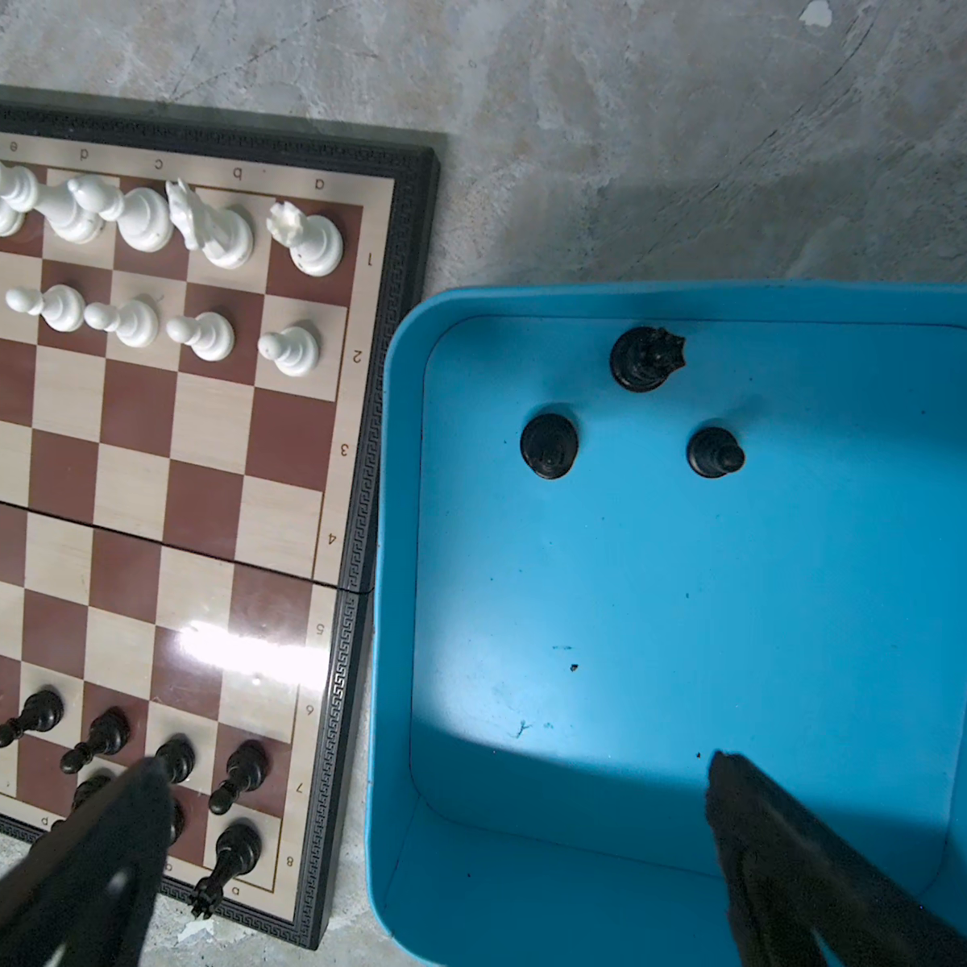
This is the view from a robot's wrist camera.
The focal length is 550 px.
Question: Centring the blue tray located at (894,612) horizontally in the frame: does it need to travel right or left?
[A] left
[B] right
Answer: A

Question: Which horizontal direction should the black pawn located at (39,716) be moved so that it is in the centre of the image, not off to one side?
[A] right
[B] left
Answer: A

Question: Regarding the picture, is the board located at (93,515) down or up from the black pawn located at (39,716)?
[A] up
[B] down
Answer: A

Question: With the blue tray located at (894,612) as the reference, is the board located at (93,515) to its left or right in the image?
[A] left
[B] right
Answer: A

